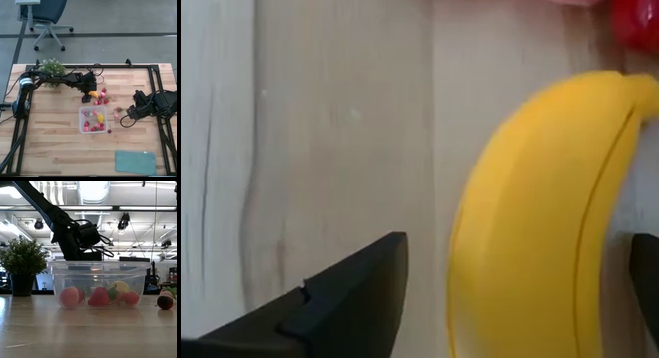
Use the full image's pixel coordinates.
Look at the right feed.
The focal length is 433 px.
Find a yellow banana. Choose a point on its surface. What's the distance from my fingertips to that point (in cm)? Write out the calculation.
Where the fingertips would meet: at (521, 251), depth: about 11.0 cm
Yellow banana: at (537, 239), depth: about 8.9 cm
Forward = object depth - fingertip depth = 8.9 - 11.0 = -2.1 cm
Right of the fingertips: about 0.1 cm
Down from the fingertips: about -0.6 cm
Distance = sqrt(forward^2 + right^2 + down^2) = sqrt((-2.1)^2 + 0.1^2 + (-0.6)^2) = 2.2 cm
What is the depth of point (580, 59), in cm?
12.0
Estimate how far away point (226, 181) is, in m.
0.126
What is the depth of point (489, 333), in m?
0.089
